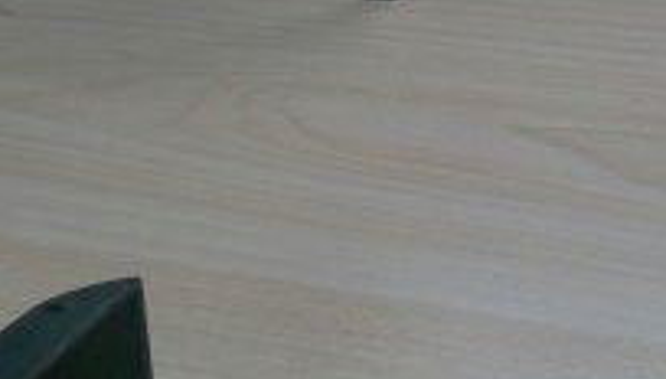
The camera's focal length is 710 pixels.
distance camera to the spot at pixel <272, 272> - 0.21 metres
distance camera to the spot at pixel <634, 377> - 0.17 metres
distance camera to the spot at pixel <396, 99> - 0.28 metres
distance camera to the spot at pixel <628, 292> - 0.19 metres
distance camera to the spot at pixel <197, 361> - 0.19 metres
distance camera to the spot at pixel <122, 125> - 0.28 metres
